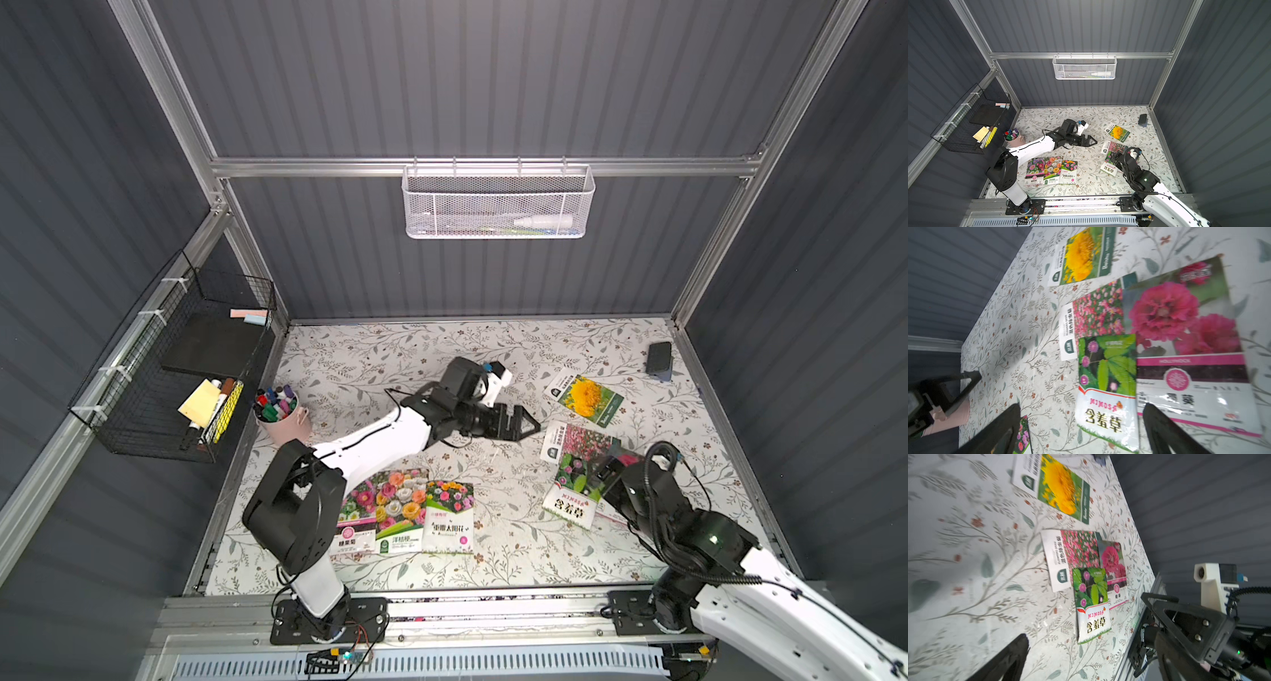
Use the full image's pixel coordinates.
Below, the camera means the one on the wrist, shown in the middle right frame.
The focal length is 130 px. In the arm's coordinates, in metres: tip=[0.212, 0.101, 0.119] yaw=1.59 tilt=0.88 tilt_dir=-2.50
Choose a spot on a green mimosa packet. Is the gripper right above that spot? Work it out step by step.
Green mimosa packet: pixel (1106, 374)
Where the gripper would land: (1130, 390)
Offset right in the picture ≈ -0.038 m
Offset up in the picture ≈ 0.021 m
Picture right, in the arm's axes = (cos(yaw), sin(yaw)) = (cos(1.59), sin(1.59)) = (-0.019, 1.000)
Picture up, in the arm's axes = (-sin(yaw), cos(yaw)) = (-1.000, -0.019)
Move = offset right × picture right + offset up × picture up = -0.038 × (-0.019, 1.000) + 0.021 × (-1.000, -0.019) = (-0.020, -0.038) m
Goal = tip + move = (0.212, 0.101) + (-0.020, -0.038) = (0.192, 0.063) m
Distance to move = √((-0.020)² + (-0.038)²) = 0.043 m
Lined up (within 0.02 m)? 0.043 ≥ 0.02, so no
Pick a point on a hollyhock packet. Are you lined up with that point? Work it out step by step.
Hollyhock packet: pixel (1183, 325)
Where the gripper would land: (1130, 390)
Offset right in the picture ≈ 0.073 m
Offset up in the picture ≈ 0.080 m
Picture right, in the arm's axes = (cos(yaw), sin(yaw)) = (cos(1.59), sin(1.59)) = (-0.019, 1.000)
Picture up, in the arm's axes = (-sin(yaw), cos(yaw)) = (-1.000, -0.019)
Move = offset right × picture right + offset up × picture up = 0.073 × (-0.019, 1.000) + 0.080 × (-1.000, -0.019) = (-0.081, 0.071) m
Goal = tip + move = (0.212, 0.101) + (-0.081, 0.071) = (0.131, 0.172) m
Distance to move = √((-0.081)² + 0.071²) = 0.108 m
Lined up (within 0.02 m)? 0.108 ≥ 0.02, so no
